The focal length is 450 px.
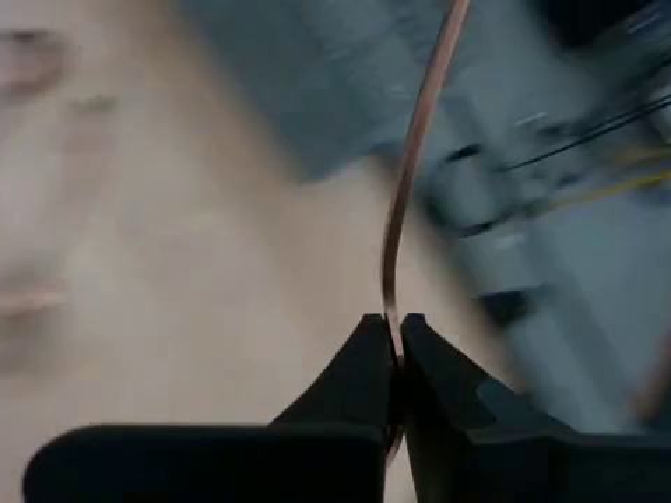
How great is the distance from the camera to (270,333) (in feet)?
1.23

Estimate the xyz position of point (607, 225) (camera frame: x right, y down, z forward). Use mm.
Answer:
(1263, -120, 2043)

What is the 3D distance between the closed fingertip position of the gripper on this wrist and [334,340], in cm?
29.7

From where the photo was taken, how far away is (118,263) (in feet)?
1.09

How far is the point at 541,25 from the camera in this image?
6.578 feet

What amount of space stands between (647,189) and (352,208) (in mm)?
2444

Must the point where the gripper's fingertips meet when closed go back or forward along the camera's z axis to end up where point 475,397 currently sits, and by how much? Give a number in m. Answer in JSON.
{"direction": "back", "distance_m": 0.043}

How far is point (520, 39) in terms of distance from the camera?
1908 mm

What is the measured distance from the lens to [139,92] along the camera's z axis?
36.1 cm

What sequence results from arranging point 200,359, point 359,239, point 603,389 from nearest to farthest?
point 200,359 < point 359,239 < point 603,389

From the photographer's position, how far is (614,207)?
82.52 inches

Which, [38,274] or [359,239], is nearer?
[38,274]

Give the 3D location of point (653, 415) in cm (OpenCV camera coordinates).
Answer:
(142.8, 73.7, 195.5)

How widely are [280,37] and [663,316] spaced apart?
2471mm

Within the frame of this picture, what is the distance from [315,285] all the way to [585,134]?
207.3 cm

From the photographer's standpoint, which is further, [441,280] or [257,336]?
[441,280]

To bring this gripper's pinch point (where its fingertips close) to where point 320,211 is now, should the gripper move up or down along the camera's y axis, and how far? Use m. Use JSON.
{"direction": "up", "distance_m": 0.056}

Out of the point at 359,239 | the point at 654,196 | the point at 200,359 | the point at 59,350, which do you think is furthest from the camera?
the point at 654,196

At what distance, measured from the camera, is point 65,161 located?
32.8 cm

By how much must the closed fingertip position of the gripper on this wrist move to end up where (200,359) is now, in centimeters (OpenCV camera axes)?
(-11.6, 6.3, 23.6)

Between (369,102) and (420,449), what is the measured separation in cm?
30.5

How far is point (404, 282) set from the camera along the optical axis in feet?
1.46

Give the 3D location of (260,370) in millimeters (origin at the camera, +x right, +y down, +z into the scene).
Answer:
(-60, 96, 364)

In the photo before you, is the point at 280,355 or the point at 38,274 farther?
the point at 280,355

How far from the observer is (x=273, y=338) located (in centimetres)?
37.3

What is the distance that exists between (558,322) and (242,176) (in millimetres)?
1736

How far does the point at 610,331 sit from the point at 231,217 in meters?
2.04
